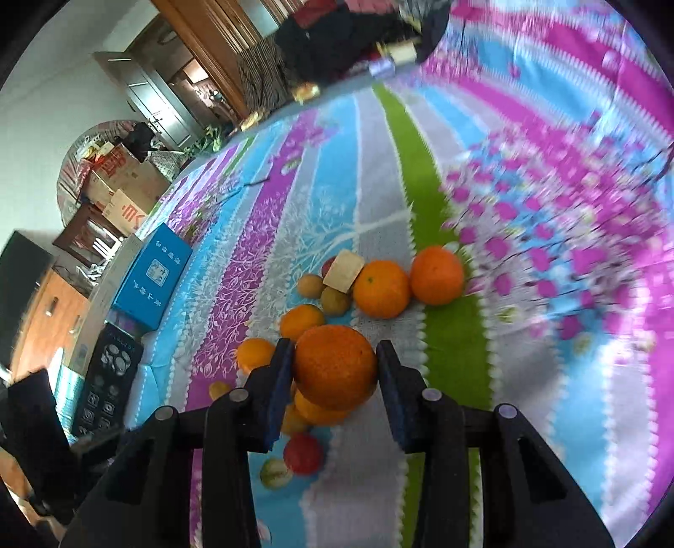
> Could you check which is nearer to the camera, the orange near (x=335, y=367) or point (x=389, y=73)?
The orange near (x=335, y=367)
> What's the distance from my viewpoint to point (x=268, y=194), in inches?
16in
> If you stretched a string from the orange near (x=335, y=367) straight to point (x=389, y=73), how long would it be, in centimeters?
93cm
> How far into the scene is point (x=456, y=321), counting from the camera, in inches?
6in
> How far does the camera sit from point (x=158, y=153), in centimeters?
149cm
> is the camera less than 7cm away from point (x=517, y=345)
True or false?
False
